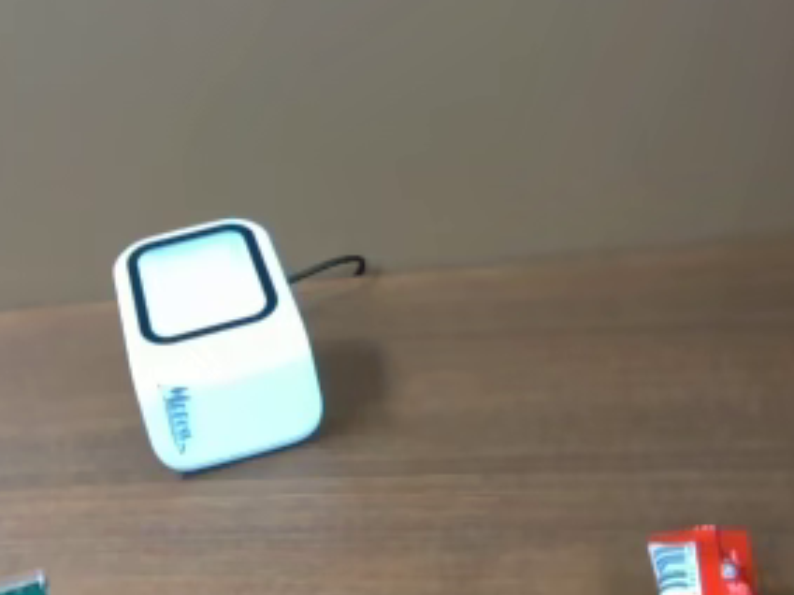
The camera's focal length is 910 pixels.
**Question:** Quick check: the white barcode scanner seen at (211, 315) wider than 200 millimetres? Answer yes or no.
**Answer:** No.

**Question:** Can you tell how far the white barcode scanner seen at (211, 315) is from the camera?
**Answer:** 467 millimetres.

